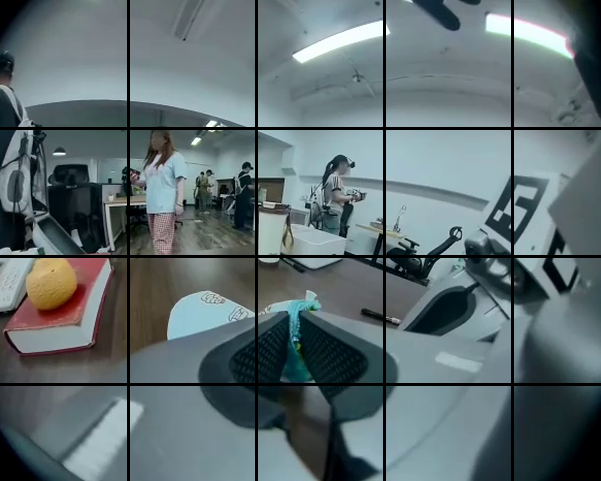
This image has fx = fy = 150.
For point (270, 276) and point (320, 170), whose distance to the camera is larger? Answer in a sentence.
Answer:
Comparing point (320, 170) and point (270, 276), the more distant object is point (320, 170).
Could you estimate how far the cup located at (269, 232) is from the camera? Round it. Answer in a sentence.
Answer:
The camera sees the cup located at (269, 232) at a depth of 43 cm.
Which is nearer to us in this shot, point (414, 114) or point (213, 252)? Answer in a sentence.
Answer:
Of point (213, 252) and point (414, 114), the one nearer the lens is point (213, 252).
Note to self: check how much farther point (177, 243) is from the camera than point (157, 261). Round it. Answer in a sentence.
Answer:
Relative to point (157, 261), point (177, 243) is further back by 185 cm.
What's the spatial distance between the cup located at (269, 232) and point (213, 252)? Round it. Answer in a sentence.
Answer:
The straight-line distance between the cup located at (269, 232) and point (213, 252) is 23 cm.
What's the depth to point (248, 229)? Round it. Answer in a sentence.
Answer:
From where the picture was taken, point (248, 229) is about 376 cm away.
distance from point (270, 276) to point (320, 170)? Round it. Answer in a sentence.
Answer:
In the real scene, point (270, 276) and point (320, 170) are separated by 305 cm, point to point.
